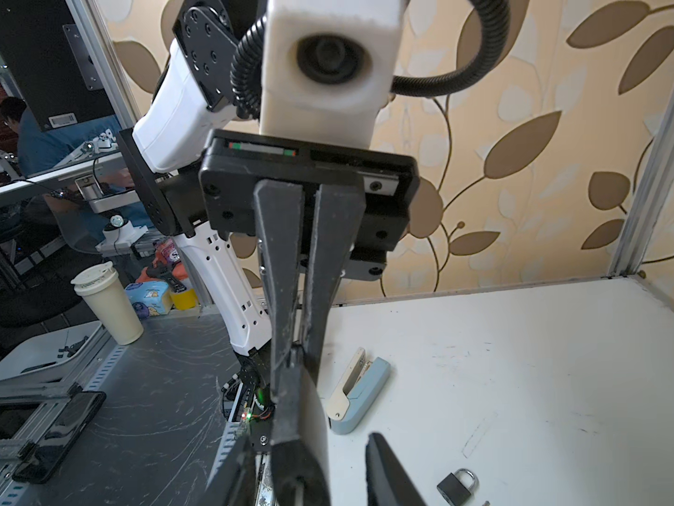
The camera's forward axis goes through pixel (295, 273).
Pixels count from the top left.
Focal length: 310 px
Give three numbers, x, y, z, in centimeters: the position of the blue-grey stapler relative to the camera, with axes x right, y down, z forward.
9.8, 17.3, 55.6
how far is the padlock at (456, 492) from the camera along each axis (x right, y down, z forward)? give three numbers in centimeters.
19.1, 27.3, 41.4
